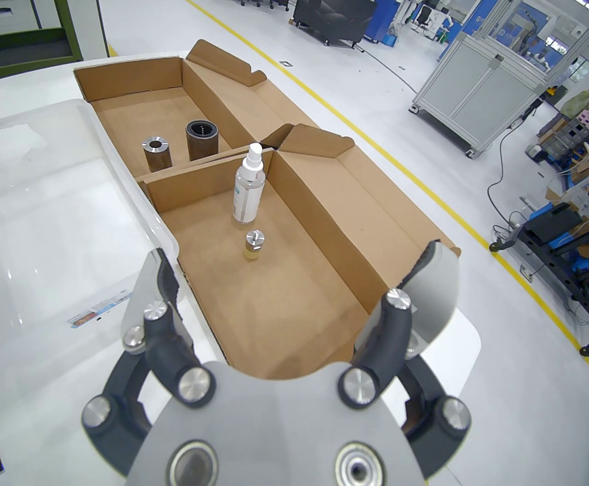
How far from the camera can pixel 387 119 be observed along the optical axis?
2.249 metres

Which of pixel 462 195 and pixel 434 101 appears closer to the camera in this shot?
pixel 462 195

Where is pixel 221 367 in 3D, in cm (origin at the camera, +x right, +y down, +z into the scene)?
(-1.9, 3.8, 6.2)

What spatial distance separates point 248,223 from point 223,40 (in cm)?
281.0

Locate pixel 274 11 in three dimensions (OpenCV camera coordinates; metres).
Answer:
(-0.196, -3.666, 3.391)

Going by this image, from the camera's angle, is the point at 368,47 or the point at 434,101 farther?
the point at 368,47

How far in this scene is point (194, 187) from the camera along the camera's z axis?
34.6 centimetres

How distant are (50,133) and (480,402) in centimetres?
169.7

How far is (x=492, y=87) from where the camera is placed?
198.8 cm

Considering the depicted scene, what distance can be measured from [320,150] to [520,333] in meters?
1.804

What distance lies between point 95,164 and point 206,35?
2.733 m

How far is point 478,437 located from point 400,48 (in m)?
6.442

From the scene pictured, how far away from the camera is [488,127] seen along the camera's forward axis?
215.0 cm

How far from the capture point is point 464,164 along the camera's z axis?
7.328ft

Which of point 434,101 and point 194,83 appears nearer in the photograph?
point 194,83

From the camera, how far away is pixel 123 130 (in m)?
0.409

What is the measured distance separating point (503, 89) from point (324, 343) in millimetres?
3079

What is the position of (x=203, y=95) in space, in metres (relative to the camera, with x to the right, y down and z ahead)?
(-0.180, -0.299, 0.462)

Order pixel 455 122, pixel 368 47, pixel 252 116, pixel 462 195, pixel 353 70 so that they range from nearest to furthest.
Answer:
pixel 252 116, pixel 462 195, pixel 455 122, pixel 353 70, pixel 368 47

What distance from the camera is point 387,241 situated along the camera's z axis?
387mm

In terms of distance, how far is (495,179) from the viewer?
225.9cm

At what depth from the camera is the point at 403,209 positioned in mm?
480

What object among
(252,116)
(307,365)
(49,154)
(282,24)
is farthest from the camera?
(282,24)
